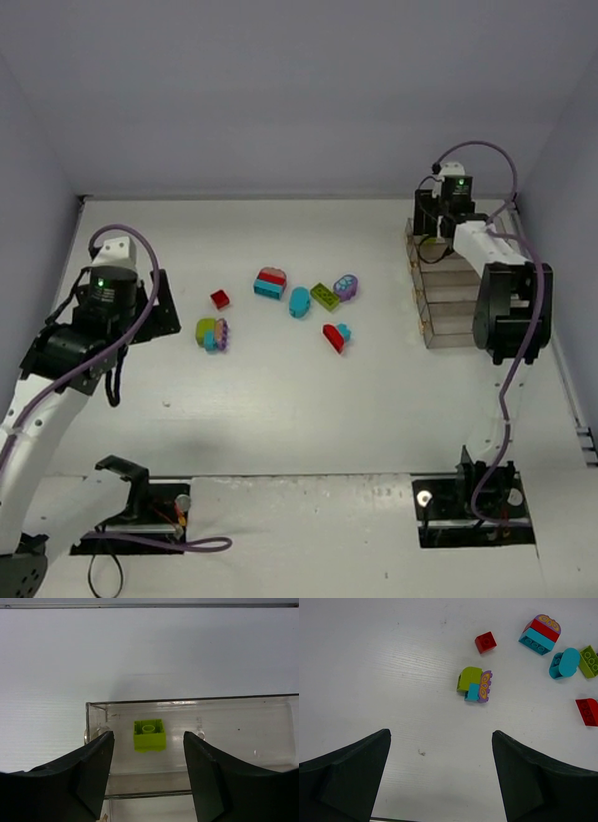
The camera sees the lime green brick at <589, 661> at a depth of 0.392 m.
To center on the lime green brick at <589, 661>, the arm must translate right.
